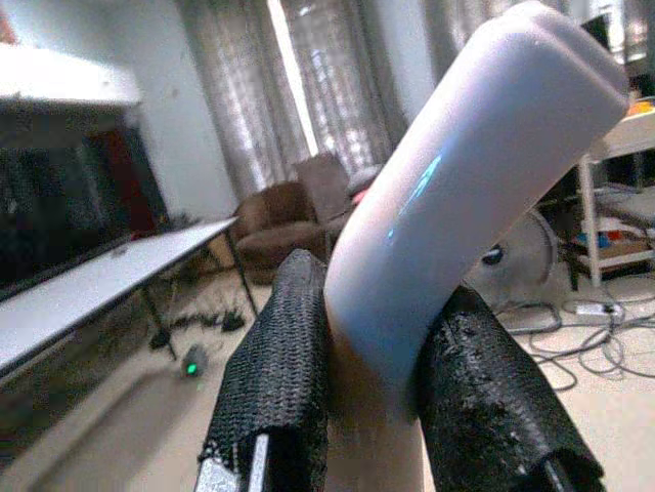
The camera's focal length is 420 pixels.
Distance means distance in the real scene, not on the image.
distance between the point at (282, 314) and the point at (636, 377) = 136.8 cm
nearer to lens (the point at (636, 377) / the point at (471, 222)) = the point at (471, 222)
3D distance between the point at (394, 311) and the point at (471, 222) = 1.9 cm
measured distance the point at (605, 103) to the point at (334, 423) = 7.2 cm
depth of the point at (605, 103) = 6.5 cm
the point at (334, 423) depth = 7.8 cm
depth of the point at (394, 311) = 6.8 cm
